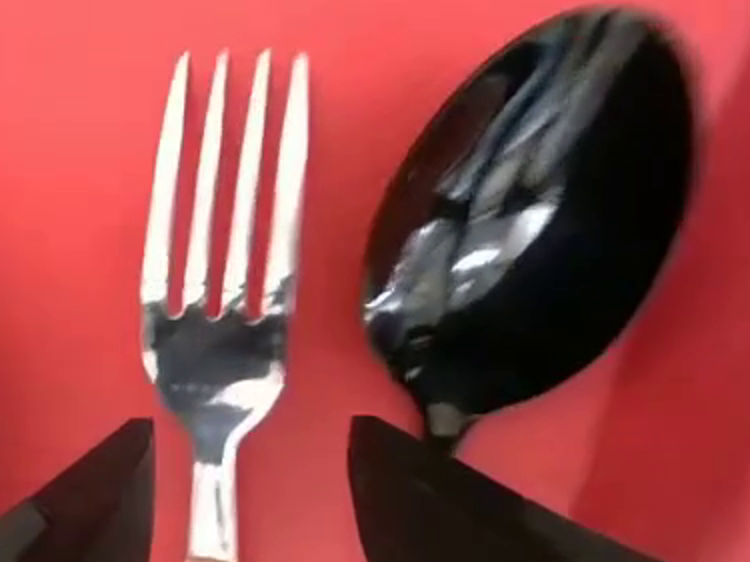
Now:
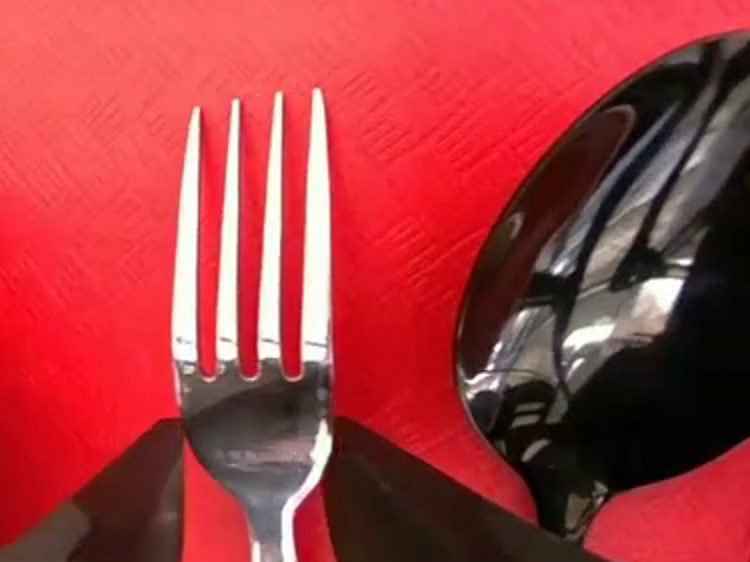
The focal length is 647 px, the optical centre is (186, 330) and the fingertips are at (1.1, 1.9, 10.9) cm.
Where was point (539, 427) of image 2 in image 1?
[428, 347]
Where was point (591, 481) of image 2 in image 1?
[469, 398]
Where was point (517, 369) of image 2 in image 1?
[414, 292]
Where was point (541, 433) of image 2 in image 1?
[430, 353]
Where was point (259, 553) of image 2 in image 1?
[201, 479]
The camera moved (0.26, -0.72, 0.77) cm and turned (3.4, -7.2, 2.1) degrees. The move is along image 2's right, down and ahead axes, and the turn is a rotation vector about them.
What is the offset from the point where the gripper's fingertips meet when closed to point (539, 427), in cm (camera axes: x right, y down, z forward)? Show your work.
Same point in image 1: (428, 347)
Lens distortion: small
Corrected for the turn = (428, 347) rotated by (-3.4, 7.2, -2.1) degrees = (528, 377)
Parallax in y = 377 - 427 = -50 px
Pixels from centre = 377 - 330 = 47 px
Depth = (focal length × move down - pixels from centre × move ahead) / parallax = (647 × (-0.72) - 47 × 0.77) / (-50) = (-465.84 - 36.19) / (-50) = -502.03 / (-50) = 10.0 cm
Right of the camera = (x - centre x) × depth / focal length = (539 - 186) × 10.0 / 647 = 5.5 cm
Down from the camera = (y - centre y) × depth / focal length = (427 - 330) × 10.0 / 647 = 1.5 cm
From the fingertips = (right, down, depth) - fingertips = (5.5, 1.5, 10.0) - (1.1, 1.9, 10.9) = (4.4, -0.4, -0.9) cm
Would the fingertips close on that exact spot? maybe
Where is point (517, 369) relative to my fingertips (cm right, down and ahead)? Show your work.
Same point in image 1: (414, 292)
Lens distortion: small
Corrected for the turn = (414, 292) rotated by (-3.4, 7.2, -2.1) degrees = (509, 319)
Parallax in y = 319 - 369 = -50 px
Pixels from centre = 319 - 330 = -11 px
Depth = (focal length × move down - pixels from centre × move ahead) / parallax = (647 × (-0.72) - (-11) × 0.77) / (-50) = (-465.84 - (-8.47)) / (-50) = -457.37 / (-50) = 9.1 cm
Right of the camera = (x - centre x) × depth / focal length = (517 - 186) × 9.1 / 647 = 4.7 cm
Down from the camera = (y - centre y) × depth / focal length = (369 - 330) × 9.1 / 647 = 0.5 cm
From the fingertips = (right, down, depth) - fingertips = (4.7, 0.5, 9.1) - (1.1, 1.9, 10.9) = (3.6, -1.4, -1.8) cm
Would the fingertips close on that exact spot? no
